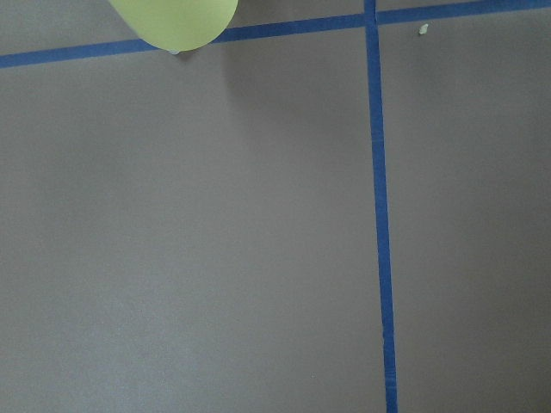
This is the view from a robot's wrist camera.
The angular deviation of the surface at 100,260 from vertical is 90°.
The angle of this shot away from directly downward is 9°.
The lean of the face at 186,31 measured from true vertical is 9°.
